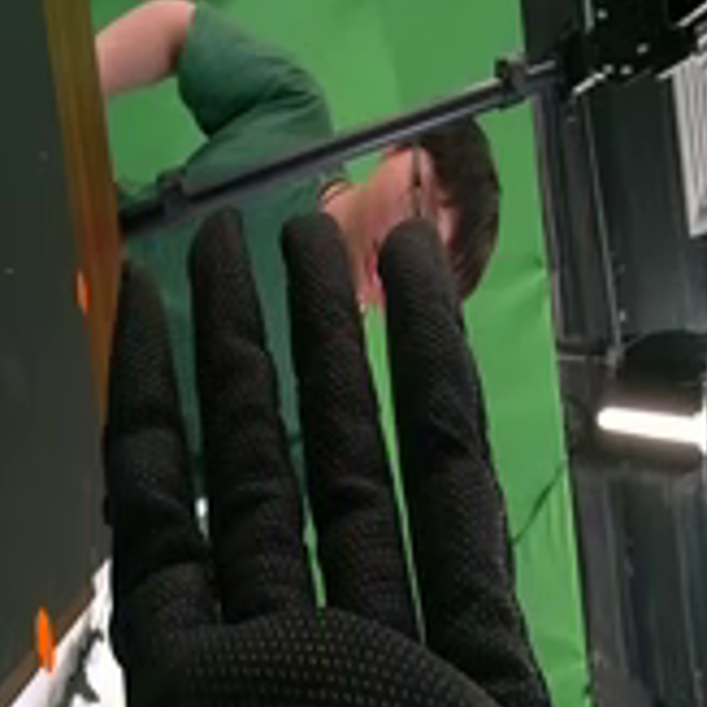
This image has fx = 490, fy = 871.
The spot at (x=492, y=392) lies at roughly 137 cm from the camera.
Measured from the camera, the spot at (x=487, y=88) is 57 cm away.
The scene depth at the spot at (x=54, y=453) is 28 cm.
